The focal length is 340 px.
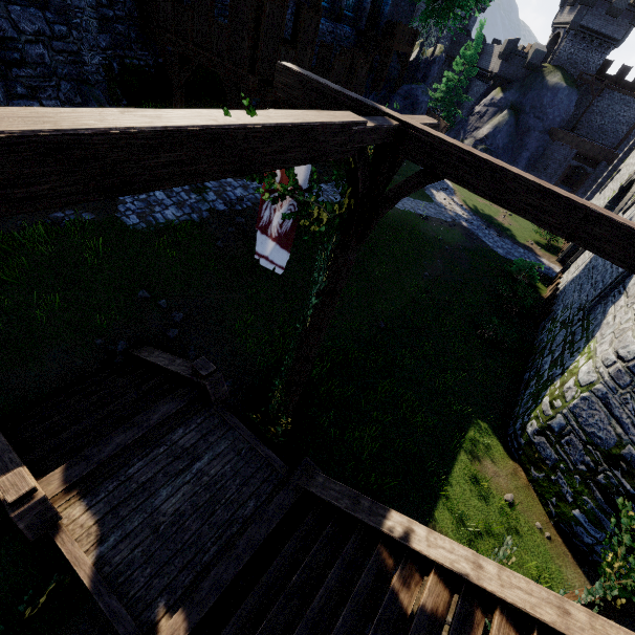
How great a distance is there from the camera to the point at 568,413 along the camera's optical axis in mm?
9288

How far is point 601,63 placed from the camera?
36966mm

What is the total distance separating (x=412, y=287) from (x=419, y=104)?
67.0ft

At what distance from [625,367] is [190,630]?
10.3m

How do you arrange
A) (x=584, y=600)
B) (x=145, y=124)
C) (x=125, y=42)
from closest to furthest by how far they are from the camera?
(x=145, y=124), (x=584, y=600), (x=125, y=42)

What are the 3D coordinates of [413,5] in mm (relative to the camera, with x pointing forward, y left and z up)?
(27988, -7907, 25670)

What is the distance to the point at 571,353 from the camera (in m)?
11.0

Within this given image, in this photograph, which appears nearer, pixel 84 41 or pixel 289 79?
pixel 289 79

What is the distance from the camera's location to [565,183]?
41289 millimetres

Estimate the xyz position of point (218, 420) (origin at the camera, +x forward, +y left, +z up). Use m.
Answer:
(6.40, 1.89, -1.98)

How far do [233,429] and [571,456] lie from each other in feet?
30.0

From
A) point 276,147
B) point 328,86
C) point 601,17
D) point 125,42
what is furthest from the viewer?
point 601,17

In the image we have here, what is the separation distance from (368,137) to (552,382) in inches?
431

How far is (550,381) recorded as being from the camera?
36.0 feet

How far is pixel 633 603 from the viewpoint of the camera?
182 inches

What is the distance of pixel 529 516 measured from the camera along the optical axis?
9.36 metres

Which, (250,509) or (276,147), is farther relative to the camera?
(250,509)

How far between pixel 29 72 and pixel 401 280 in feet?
51.3

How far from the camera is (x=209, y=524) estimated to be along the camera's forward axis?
515 centimetres

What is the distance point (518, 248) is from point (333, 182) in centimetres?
1542

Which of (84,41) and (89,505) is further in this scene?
(84,41)

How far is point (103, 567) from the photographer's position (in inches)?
176

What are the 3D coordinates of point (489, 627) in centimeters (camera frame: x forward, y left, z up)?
(645, -338, -607)
